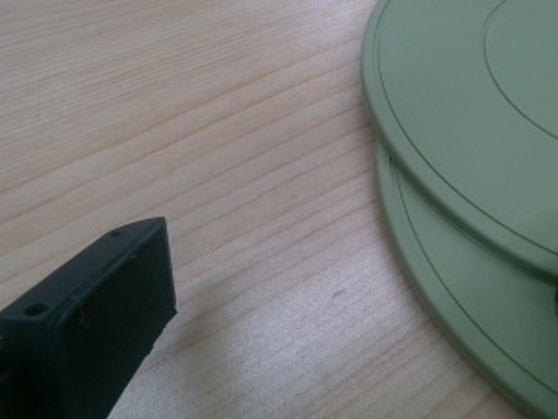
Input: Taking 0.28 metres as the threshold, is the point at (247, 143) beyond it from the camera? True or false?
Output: false
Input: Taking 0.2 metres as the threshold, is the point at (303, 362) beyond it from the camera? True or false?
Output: false
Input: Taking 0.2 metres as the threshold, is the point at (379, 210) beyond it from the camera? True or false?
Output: false
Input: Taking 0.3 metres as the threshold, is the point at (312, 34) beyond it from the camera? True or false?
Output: false
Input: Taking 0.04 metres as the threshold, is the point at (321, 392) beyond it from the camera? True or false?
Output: true
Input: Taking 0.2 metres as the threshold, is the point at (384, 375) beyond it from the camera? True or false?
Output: false
